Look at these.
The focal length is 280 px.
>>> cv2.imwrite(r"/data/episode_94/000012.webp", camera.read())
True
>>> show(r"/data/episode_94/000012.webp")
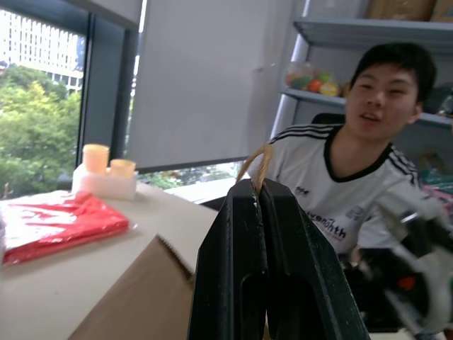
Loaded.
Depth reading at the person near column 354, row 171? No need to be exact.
0.75 m
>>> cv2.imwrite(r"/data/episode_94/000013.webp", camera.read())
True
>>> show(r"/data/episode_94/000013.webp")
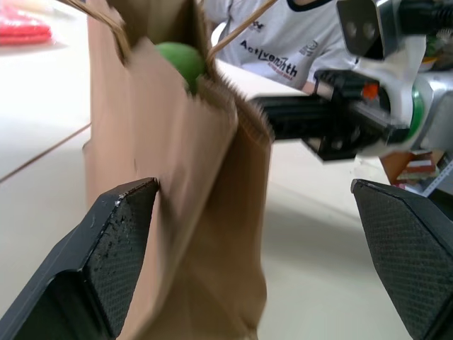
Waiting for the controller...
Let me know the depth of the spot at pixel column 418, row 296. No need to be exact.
0.07 m
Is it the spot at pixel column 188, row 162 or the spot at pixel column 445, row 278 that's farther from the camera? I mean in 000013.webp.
The spot at pixel column 188, row 162
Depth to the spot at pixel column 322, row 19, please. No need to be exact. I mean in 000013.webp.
0.73 m
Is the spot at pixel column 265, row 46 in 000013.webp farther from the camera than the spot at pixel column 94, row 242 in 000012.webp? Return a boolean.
True
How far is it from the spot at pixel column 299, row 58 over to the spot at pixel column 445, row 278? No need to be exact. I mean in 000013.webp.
0.82 m
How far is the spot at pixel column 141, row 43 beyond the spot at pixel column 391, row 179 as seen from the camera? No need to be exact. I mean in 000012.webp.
0.23 m
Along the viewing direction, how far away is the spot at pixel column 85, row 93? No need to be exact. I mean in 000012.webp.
1.04 m
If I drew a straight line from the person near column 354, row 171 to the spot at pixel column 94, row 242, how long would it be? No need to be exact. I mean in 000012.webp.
0.65 m
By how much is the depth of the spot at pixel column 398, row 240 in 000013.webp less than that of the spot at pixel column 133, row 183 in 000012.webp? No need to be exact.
0.61 m
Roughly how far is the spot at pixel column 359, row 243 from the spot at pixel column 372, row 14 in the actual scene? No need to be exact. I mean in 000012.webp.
0.95 m
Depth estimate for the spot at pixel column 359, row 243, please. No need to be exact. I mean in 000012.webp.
0.72 m
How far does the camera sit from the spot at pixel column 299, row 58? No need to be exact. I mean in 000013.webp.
0.79 m
